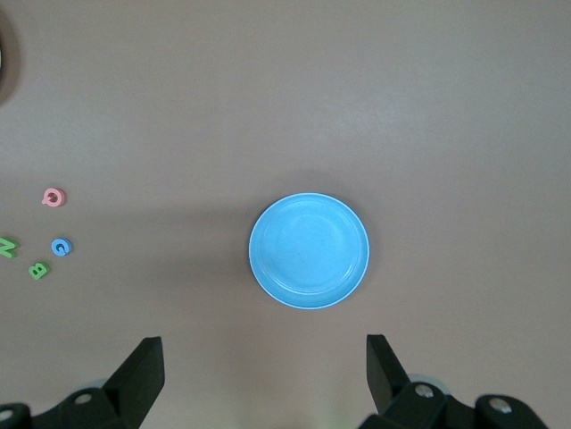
- approach-axis distance from the fingertips to the blue plate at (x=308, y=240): 42 centimetres
- the blue plate L/R of the fingertips: Right
